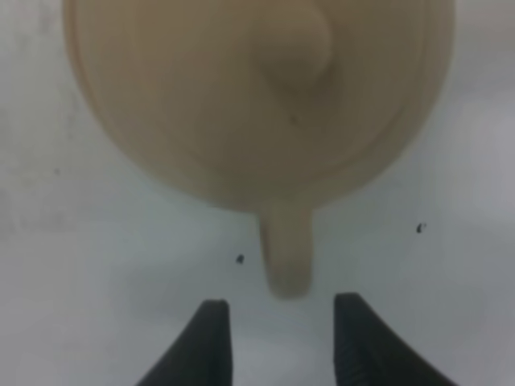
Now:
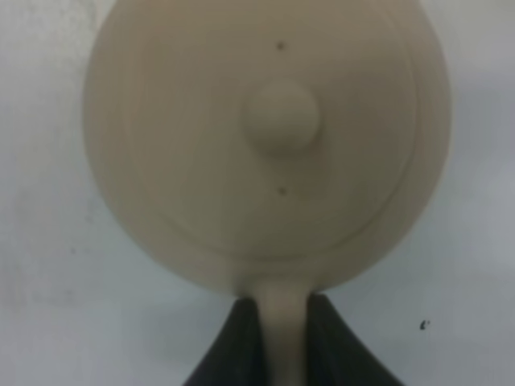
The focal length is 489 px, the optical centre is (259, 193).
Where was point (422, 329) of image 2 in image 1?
[418, 232]
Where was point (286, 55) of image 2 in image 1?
out of view
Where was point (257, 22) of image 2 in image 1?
out of view
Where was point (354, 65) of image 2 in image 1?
out of view
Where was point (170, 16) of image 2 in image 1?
out of view
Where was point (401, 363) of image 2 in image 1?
[398, 265]
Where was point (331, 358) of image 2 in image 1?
on the gripper
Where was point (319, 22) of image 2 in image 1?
out of view
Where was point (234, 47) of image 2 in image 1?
out of view
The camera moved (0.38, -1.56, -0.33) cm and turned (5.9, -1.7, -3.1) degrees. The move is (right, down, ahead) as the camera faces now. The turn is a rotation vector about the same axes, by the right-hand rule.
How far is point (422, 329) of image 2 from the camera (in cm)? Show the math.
In image 1: (418, 232)
Lens distortion: small
Corrected for the turn = (418, 232) rotated by (-5.9, 1.7, 3.1) degrees = (433, 293)
Shift in y = 293 - 329 = -36 px
Pixels from centre = 293 - 193 = 100 px
Depth = (focal length * move down - pixels from centre * move ahead) / shift = (489 * (-1.56) - 100 * (-0.33)) / (-36) = (-762.84 - (-33)) / (-36) = -729.84 / (-36) = 20.3 cm
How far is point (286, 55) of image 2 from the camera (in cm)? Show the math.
In image 1: out of view, so can't triangulate
Depth ~ 15.3 cm
